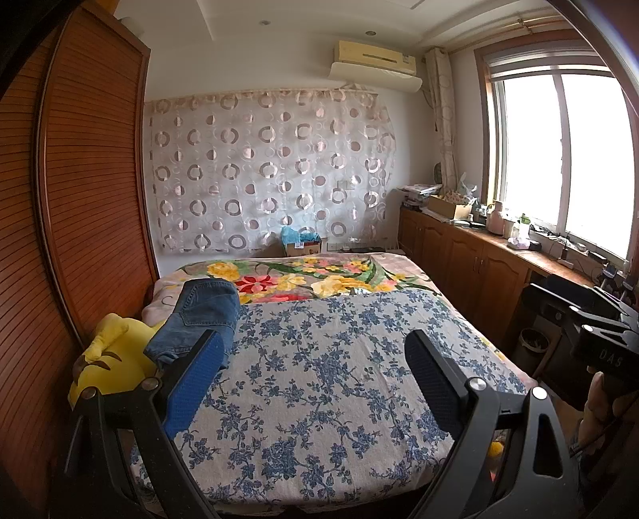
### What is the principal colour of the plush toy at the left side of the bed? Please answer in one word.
Yellow

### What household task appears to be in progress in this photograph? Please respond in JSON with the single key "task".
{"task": "making or tidying a bed"}

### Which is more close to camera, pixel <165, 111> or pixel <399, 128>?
pixel <165, 111>

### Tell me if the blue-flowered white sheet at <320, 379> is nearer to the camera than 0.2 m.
no

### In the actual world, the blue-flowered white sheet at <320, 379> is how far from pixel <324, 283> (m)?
around 0.93 m

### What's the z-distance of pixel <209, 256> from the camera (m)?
around 2.19 m

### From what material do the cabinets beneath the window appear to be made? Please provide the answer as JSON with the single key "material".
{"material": "wood"}

